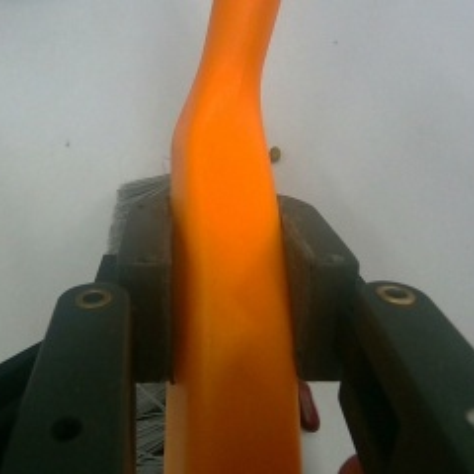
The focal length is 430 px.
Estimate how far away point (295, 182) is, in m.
0.159
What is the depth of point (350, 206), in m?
0.153
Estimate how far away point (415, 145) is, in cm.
16.1
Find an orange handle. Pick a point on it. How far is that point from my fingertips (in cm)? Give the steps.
Where the fingertips would meet: at (220, 261), depth ≈ 11.2 cm
Orange handle: at (232, 392), depth ≈ 7.6 cm
Forward = object depth - fingertip depth = 7.6 - 11.2 = -3.6 cm
Right of the fingertips ≈ -0.1 cm
Down from the fingertips ≈ 2.1 cm
Total distance = sqrt(forward^2 + right^2 + down^2) = sqrt((-3.6)^2 + (-0.1)^2 + 2.1^2) = 4.2 cm
